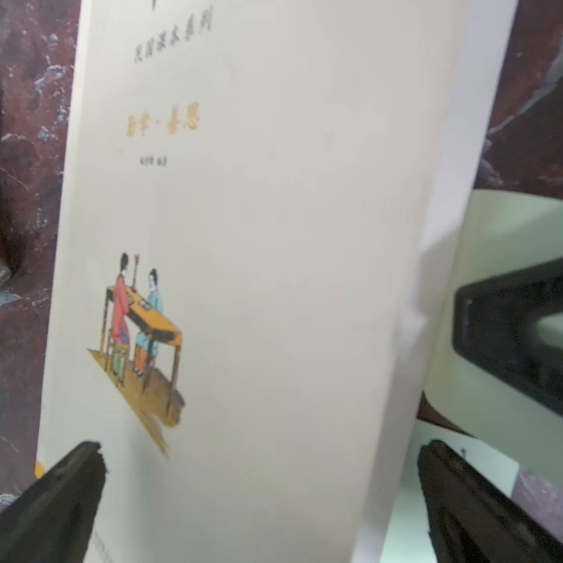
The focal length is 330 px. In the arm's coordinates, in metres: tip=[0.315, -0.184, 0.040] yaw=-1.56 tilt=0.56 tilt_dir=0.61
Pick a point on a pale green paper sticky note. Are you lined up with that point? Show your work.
Pale green paper sticky note: at (521, 230)
Spot straight below the gripper: (286, 410)
Offset right in the picture ≈ 0.062 m
Offset up in the picture ≈ 0.058 m
Picture right, in the arm's axes = (cos(yaw), sin(yaw)) = (cos(-1.56), sin(-1.56)) = (0.011, -1.000)
Picture up, in the arm's axes = (-sin(yaw), cos(yaw)) = (1.000, 0.011)
Move = offset right × picture right + offset up × picture up = 0.062 × (0.011, -1.000) + 0.058 × (1.000, 0.011) = (0.059, -0.061) m
Target = tip + move = (0.315, -0.184) + (0.059, -0.061) = (0.374, -0.245) m
Distance to move = √(0.059² + (-0.061)²) = 0.085 m
Lined up (within 0.02 m)? 0.085 ≥ 0.02, so no
